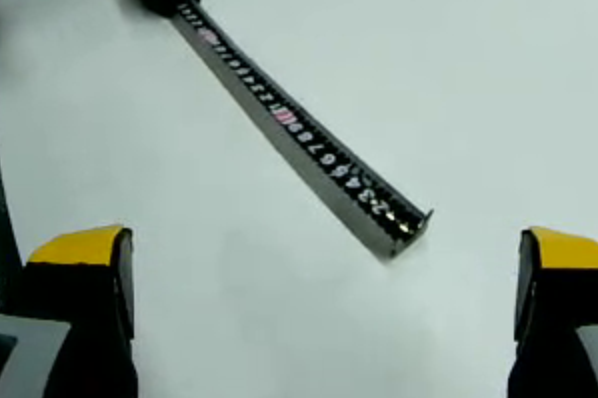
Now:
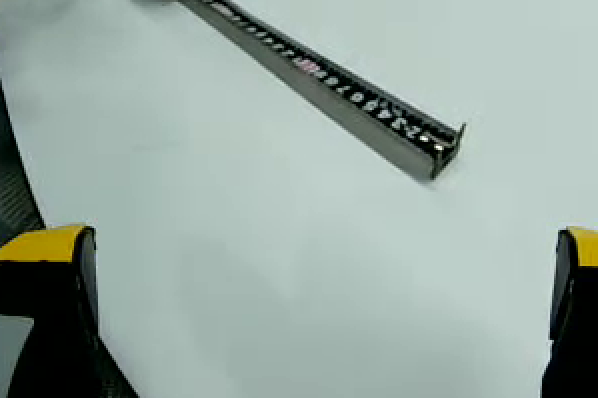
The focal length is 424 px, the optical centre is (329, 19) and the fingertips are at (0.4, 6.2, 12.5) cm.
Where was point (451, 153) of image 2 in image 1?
[414, 235]
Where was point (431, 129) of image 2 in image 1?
[398, 207]
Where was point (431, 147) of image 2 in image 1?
[395, 226]
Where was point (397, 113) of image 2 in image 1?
[366, 182]
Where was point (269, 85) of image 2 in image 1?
[244, 126]
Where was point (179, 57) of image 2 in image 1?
[161, 78]
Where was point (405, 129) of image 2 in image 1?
[371, 202]
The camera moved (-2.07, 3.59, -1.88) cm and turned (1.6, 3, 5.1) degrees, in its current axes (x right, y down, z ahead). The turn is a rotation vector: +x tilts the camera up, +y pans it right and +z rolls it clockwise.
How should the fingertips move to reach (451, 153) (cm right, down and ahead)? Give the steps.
Match in image 1: (414, 235)
Lens distortion: too large to triangulate
Estimated depth ≈ 19.3 cm
Right of the camera ≈ 5.9 cm
Down from the camera ≈ 6.5 cm
Offset = (right, down, depth) - fingertips = (5.9, 6.5, 19.3) - (0.4, 6.2, 12.5) = (5.5, 0.3, 6.8) cm
Would closing now pinch that exact spot? no
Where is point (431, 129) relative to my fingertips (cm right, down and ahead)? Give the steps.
Match in image 1: (398, 207)
Lens distortion: too large to triangulate
Estimated depth ≈ 20.4 cm
Right of the camera ≈ 5.1 cm
Down from the camera ≈ 5.5 cm
Offset = (right, down, depth) - fingertips = (5.1, 5.5, 20.4) - (0.4, 6.2, 12.5) = (4.7, -0.7, 7.9) cm
Would closing now pinch that exact spot? no
